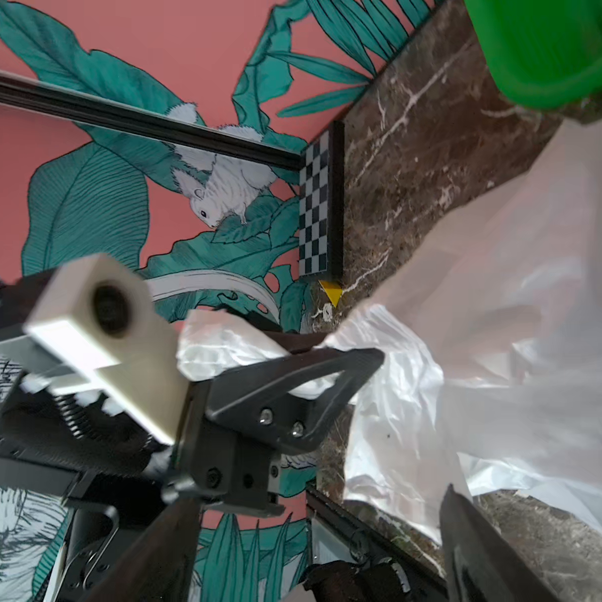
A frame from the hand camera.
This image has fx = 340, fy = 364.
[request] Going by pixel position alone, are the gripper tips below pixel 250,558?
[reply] no
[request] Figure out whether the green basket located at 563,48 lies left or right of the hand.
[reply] right
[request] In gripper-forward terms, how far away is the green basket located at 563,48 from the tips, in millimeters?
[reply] 302
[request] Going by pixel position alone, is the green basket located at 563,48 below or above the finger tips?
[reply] above
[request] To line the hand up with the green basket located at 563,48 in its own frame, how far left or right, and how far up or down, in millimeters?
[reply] right by 213, up by 147
